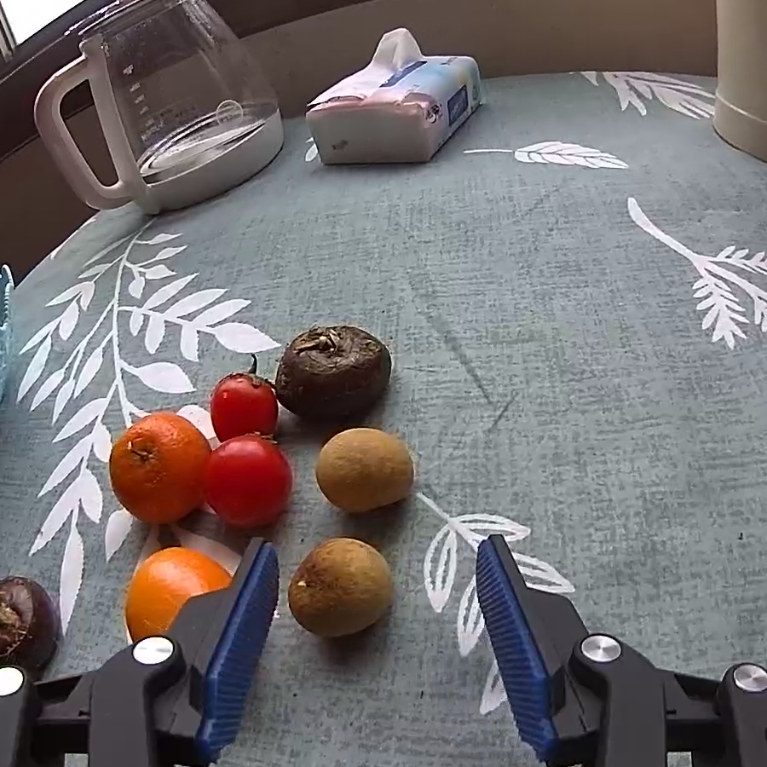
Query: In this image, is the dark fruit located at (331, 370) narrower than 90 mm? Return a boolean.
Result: True
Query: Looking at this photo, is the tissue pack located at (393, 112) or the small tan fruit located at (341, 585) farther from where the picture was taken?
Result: The tissue pack.
